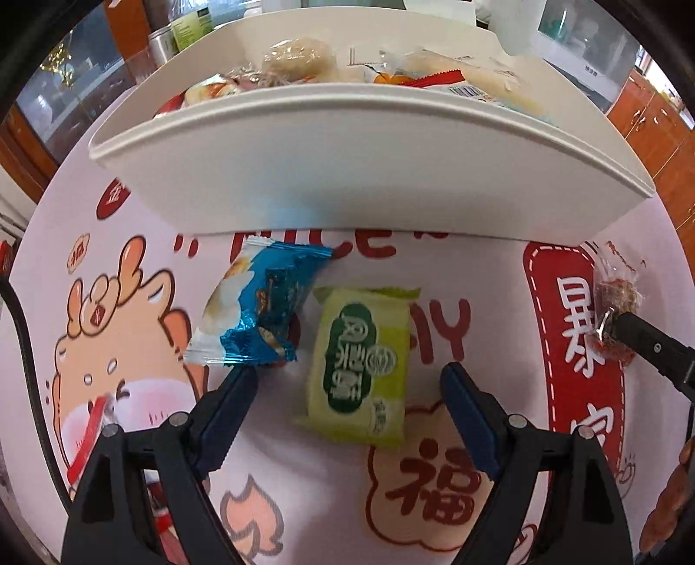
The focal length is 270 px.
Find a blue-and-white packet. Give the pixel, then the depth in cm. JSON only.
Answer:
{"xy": [264, 309], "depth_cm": 10.4}

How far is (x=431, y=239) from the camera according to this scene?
5.66 inches

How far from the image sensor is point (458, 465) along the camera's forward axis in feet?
0.333

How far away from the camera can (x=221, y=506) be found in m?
0.092

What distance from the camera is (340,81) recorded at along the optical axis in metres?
0.160

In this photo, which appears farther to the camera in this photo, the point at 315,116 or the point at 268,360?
the point at 268,360

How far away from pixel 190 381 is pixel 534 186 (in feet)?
0.628

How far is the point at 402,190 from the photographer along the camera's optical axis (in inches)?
4.29

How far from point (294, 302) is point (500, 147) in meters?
0.108

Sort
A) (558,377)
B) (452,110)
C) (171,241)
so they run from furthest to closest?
(171,241) > (558,377) > (452,110)

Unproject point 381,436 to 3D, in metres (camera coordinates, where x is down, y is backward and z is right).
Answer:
(0.057, -0.096, 0.014)

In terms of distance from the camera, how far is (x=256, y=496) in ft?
0.314

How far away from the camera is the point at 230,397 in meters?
0.085

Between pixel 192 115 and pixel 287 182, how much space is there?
0.050m

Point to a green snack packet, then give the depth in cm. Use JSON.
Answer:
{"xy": [362, 364], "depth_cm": 10.3}

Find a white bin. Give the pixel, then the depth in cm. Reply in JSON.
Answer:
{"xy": [304, 174], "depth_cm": 9.9}

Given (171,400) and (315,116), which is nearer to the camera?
(315,116)

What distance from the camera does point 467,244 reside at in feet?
0.469

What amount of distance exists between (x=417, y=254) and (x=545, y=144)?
8.9 cm

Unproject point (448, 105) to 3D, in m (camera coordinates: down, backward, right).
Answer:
(-0.058, -0.063, 0.031)
